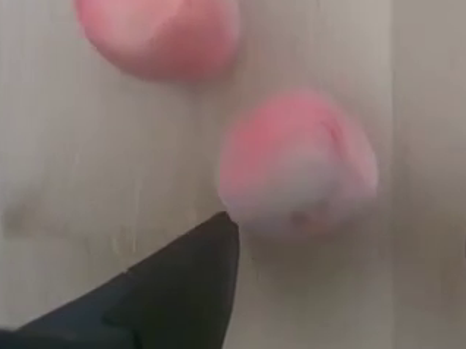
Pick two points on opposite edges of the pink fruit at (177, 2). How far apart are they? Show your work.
Real size ≈ 2.9 cm
Edges: (75, 2), (235, 2)
Apparent size = 235 - 75 = 160 px
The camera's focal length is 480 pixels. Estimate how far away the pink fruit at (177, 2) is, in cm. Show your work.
Distance = focal length * real size / apparent size = 480 * 2.9 / 160 = 8.7 cm
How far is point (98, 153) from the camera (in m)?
0.111
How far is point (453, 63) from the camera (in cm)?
11.4
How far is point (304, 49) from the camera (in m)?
0.113
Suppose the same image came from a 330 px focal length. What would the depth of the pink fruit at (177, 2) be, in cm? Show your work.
Distance = focal length * real size / apparent size = 330 * 2.9 / 160 = 6.0 cm
